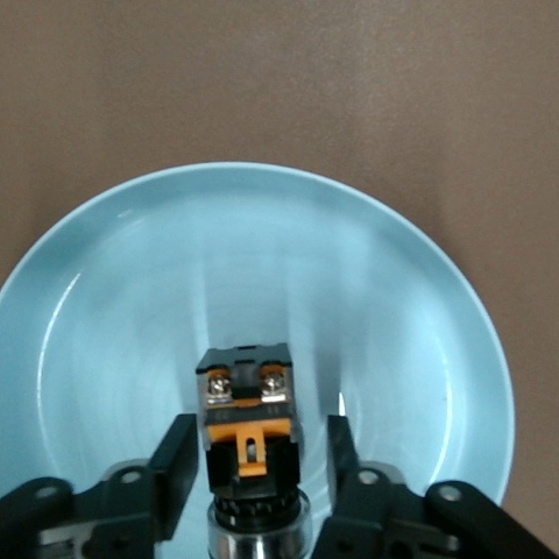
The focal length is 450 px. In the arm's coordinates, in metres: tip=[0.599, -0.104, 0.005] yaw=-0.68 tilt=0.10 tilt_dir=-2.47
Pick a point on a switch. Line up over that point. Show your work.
Switch: pixel (248, 420)
Where the gripper would land: (260, 455)
Gap right in the picture ≈ -0.001 m
Gap up in the picture ≈ 0.026 m
Picture right, in the arm's axes = (cos(yaw), sin(yaw)) = (cos(-0.68), sin(-0.68)) = (0.778, -0.629)
Picture up, in the arm's axes = (-sin(yaw), cos(yaw)) = (0.629, 0.778)
Move = gap right · picture right + gap up · picture up = -0.001 · (0.778, -0.629) + 0.026 · (0.629, 0.778) = (0.016, 0.021) m
Target = tip + move = (0.599, -0.104) + (0.016, 0.021) = (0.615, -0.083) m
Length of the move = √(0.016² + 0.021²) = 0.026 m
Lined up already (within 0.02 m)? 0.026 ≥ 0.02, so no
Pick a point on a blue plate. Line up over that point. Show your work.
Blue plate: pixel (147, 292)
Where the gripper would land: (260, 455)
Gap right in the picture ≈ -0.040 m
Gap up in the picture ≈ 0.059 m
Picture right, in the arm's axes = (cos(yaw), sin(yaw)) = (cos(-0.68), sin(-0.68)) = (0.778, -0.629)
Picture up, in the arm's axes = (-sin(yaw), cos(yaw)) = (0.629, 0.778)
Move = gap right · picture right + gap up · picture up = -0.040 · (0.778, -0.629) + 0.059 · (0.629, 0.778) = (0.006, 0.071) m
Target = tip + move = (0.599, -0.104) + (0.006, 0.071) = (0.605, -0.033) m
Length of the move = √(0.006² + 0.071²) = 0.071 m
Lined up already (within 0.02 m)? 0.071 ≥ 0.02, so no
